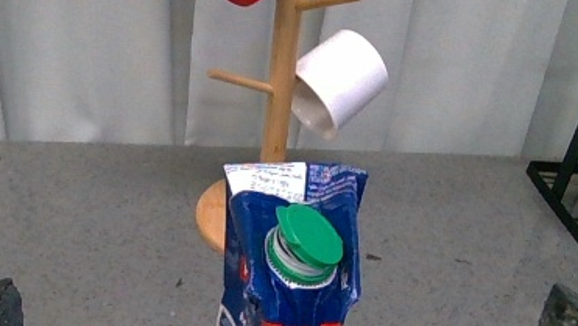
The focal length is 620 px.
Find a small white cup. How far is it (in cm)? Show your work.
Pixel: (338, 77)
Opposite edges: (298, 117), (370, 45)
Apparent span = sqrt((370 - 298)^2 + (117 - 45)^2) = 102 px
Actual span ≈ 8.6 cm
Depth = focal length * actual span / apparent span = 620 * 8.6 / 102 = 52.3 cm
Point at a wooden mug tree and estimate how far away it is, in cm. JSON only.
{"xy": [293, 3], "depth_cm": 46.1}
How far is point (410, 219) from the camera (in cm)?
60.9
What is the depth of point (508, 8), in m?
0.624
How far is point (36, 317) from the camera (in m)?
0.472
